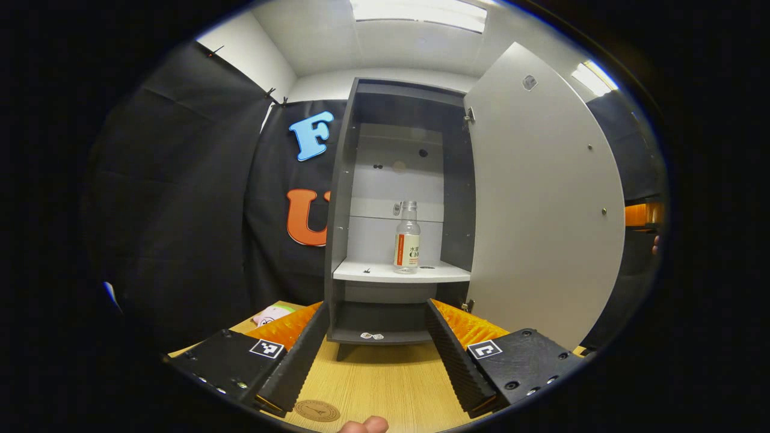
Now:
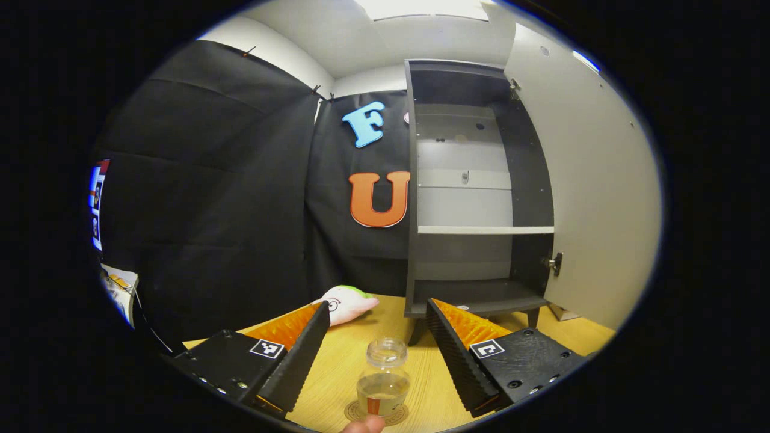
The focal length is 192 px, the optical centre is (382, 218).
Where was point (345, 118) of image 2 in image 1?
[292, 127]
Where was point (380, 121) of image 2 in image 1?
[326, 134]
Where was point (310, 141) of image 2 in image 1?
[254, 150]
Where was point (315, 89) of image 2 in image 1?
[269, 92]
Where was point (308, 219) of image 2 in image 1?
[248, 233]
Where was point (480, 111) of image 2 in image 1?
[428, 135]
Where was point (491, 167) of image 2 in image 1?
[425, 198]
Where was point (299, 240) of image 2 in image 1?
[239, 253]
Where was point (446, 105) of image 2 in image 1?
[392, 127]
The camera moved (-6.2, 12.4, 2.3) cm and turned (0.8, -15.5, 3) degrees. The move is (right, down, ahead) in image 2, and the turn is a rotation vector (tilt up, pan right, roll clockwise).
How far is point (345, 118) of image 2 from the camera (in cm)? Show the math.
Same point in image 1: (292, 127)
Lens distortion: too large to triangulate
Depth by eye ≈ 101.3 cm
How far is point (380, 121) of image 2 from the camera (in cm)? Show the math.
Same point in image 1: (326, 134)
Lens distortion: too large to triangulate
Depth by eye ≈ 96.5 cm
